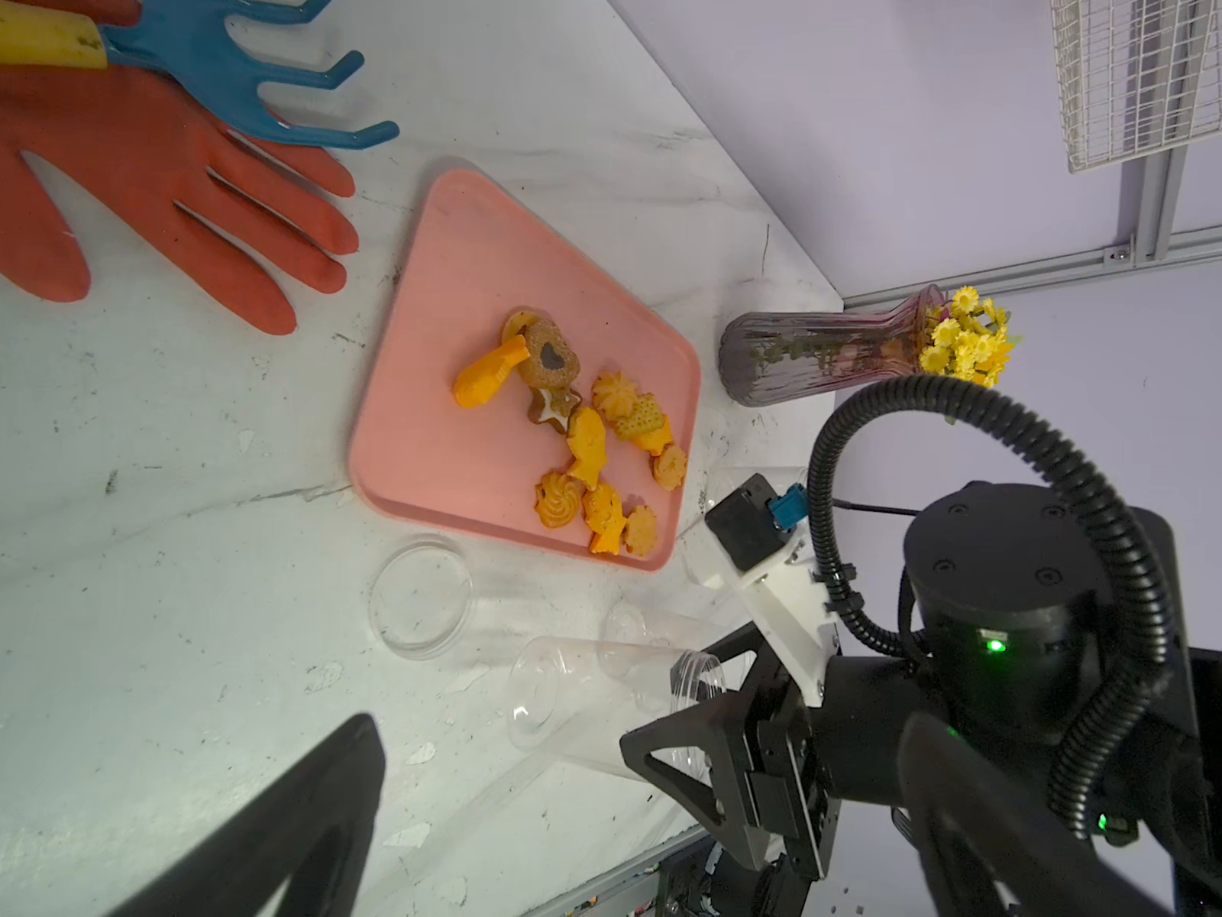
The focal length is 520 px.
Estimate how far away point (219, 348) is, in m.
0.25
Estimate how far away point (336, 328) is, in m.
0.29
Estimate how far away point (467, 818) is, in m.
0.36
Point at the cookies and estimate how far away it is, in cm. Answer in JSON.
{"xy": [585, 445], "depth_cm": 41.3}
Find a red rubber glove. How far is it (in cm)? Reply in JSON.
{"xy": [124, 176], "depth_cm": 21.7}
